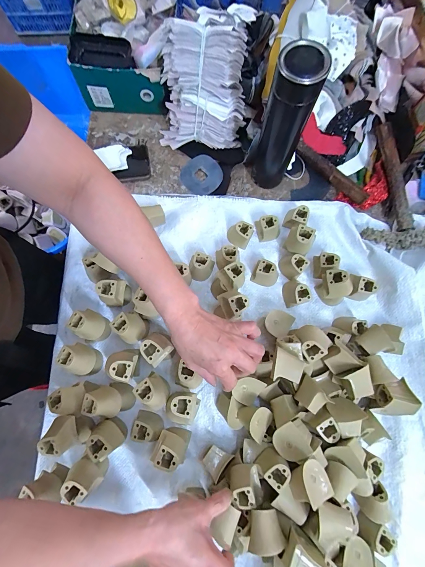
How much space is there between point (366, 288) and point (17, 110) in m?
0.504

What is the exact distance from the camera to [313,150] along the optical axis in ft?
1.723

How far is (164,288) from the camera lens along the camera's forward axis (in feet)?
0.972

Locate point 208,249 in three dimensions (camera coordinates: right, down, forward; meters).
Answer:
(-0.008, -0.064, 0.492)

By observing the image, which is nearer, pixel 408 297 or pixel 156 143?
pixel 408 297

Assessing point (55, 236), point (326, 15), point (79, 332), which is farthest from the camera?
point (55, 236)

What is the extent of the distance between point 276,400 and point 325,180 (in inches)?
16.68

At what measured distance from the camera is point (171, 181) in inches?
20.79

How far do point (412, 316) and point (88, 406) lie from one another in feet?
1.747

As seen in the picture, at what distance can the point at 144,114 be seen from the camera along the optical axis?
1.838 feet

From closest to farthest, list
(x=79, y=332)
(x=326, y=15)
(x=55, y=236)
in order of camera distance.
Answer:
(x=79, y=332)
(x=326, y=15)
(x=55, y=236)

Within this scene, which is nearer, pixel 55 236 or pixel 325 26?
pixel 325 26

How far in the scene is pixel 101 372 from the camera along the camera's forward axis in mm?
437

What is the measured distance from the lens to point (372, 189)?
51.8 cm

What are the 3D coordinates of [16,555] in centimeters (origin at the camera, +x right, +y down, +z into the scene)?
(-15.6, 21.6, 19.7)

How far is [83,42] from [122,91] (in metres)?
0.091

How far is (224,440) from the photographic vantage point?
16.27 inches

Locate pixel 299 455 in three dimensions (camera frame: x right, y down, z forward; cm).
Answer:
(11.5, 23.1, 35.1)

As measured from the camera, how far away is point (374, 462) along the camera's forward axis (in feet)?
1.269

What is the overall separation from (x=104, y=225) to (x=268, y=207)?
0.342 metres

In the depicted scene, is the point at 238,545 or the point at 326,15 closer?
the point at 238,545

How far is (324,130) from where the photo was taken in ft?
1.737

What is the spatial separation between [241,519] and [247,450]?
7.8 cm
